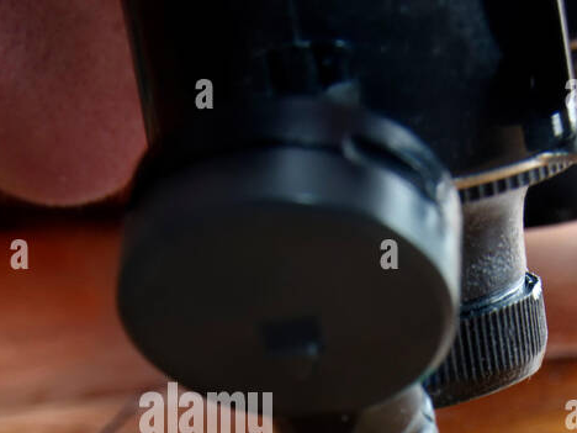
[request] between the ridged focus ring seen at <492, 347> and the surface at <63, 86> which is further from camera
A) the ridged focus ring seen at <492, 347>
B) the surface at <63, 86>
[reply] B
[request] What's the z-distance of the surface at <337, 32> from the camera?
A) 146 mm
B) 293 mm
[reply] A
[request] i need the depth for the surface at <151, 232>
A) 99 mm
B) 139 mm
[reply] B
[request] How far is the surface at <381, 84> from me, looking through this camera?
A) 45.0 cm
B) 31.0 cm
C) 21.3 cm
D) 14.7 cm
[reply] D
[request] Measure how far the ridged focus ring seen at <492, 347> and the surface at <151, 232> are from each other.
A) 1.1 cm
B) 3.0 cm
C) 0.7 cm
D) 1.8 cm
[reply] B
